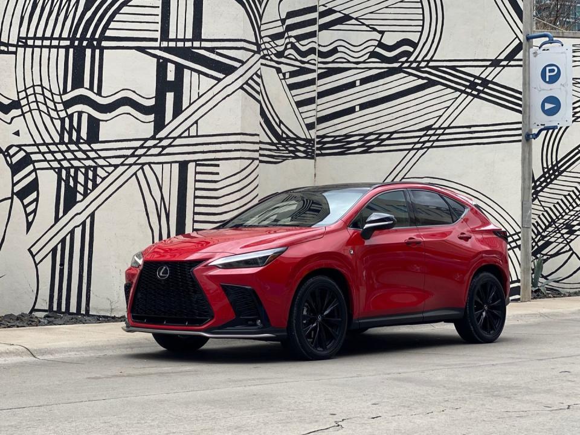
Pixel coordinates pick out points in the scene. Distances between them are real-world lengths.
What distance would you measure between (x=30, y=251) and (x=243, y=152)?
3352 millimetres

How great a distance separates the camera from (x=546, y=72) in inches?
650

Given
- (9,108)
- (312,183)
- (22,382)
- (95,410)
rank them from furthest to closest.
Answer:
(312,183) → (9,108) → (22,382) → (95,410)

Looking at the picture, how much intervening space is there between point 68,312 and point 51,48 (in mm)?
3777

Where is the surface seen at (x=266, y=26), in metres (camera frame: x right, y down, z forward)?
(-0.38, -3.11, 15.00)

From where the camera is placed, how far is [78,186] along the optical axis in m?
13.2

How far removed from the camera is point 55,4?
13.3 m

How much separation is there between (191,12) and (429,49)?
5.01m

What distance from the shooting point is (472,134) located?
16578 millimetres

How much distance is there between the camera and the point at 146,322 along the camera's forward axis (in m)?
8.90

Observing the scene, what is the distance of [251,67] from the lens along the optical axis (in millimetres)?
13734

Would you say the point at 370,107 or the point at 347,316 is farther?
the point at 370,107

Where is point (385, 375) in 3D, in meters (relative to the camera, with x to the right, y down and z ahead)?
(0.84, 1.39, 8.11)

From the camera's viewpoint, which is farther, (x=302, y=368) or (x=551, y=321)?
(x=551, y=321)

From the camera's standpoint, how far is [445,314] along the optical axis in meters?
10.2

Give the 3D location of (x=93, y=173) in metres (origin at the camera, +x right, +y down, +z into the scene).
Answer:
(-2.80, -0.63, 13.20)

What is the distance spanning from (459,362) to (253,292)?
87.4 inches

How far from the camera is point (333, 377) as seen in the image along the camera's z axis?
7922 mm

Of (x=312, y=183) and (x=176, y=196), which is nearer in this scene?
(x=176, y=196)

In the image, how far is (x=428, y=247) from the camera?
9977 millimetres

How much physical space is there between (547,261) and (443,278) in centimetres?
998

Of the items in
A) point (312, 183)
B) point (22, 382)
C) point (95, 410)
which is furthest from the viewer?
point (312, 183)

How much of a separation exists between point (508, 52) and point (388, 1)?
2352 mm
